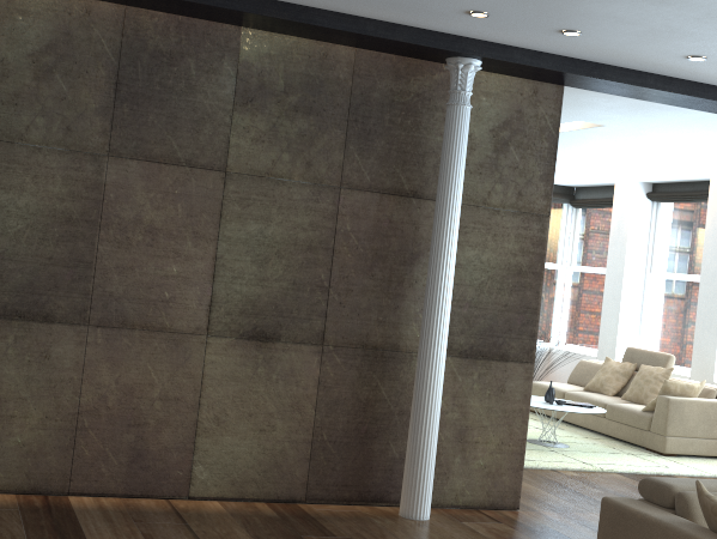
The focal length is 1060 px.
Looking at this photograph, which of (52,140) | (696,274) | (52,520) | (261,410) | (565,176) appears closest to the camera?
(52,520)

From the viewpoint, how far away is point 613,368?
12.2m

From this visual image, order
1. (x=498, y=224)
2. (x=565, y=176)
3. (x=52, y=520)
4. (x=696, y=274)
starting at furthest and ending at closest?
1. (x=565, y=176)
2. (x=696, y=274)
3. (x=498, y=224)
4. (x=52, y=520)

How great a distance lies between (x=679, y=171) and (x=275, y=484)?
24.5 feet

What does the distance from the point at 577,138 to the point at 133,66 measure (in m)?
5.49

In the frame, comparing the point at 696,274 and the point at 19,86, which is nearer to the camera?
the point at 19,86

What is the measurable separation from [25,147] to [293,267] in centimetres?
177

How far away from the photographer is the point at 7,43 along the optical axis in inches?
234

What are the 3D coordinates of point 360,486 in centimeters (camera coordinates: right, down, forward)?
(1, 139, 686)

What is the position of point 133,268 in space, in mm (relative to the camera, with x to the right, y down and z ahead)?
(-1337, -4, 6257)

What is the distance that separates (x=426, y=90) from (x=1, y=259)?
287cm

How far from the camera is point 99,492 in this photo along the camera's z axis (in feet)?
20.5

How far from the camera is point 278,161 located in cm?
656

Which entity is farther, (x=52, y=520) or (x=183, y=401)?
(x=183, y=401)

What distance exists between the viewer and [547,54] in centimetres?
673

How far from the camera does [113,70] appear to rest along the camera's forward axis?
6.16m

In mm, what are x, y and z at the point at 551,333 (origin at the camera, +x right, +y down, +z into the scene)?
(2788, 923, 15593)

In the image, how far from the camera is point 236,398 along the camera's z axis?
257 inches

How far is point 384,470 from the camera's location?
692cm

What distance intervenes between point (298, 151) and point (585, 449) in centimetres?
510

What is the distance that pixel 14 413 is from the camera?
6.05m

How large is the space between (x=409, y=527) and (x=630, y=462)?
3970 mm
